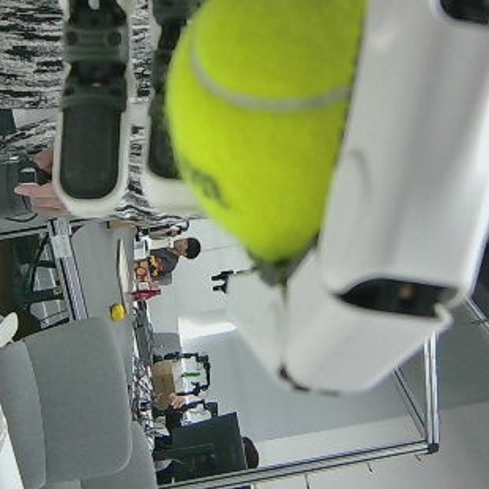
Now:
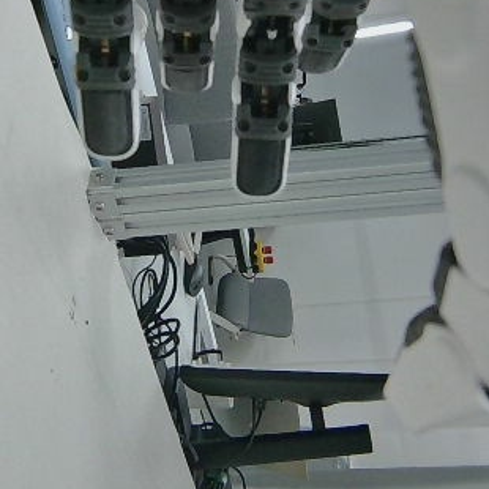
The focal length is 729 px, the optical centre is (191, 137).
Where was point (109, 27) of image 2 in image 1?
moved
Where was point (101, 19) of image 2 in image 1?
moved
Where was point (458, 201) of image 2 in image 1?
on the gripper
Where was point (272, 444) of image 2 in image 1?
out of view
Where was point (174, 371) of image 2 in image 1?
out of view
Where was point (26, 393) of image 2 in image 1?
out of view
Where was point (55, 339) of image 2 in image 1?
out of view
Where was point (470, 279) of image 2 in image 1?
on the gripper
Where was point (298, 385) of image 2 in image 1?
out of view
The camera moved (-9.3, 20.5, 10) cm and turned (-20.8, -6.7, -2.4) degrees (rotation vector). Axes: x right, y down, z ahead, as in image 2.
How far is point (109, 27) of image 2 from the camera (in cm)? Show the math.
Same point in image 1: it moved, so can't triangulate
Depth by eye ≈ 19.2 cm
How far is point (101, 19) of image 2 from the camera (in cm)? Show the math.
Same point in image 1: it moved, so can't triangulate
Depth by eye ≈ 19.0 cm
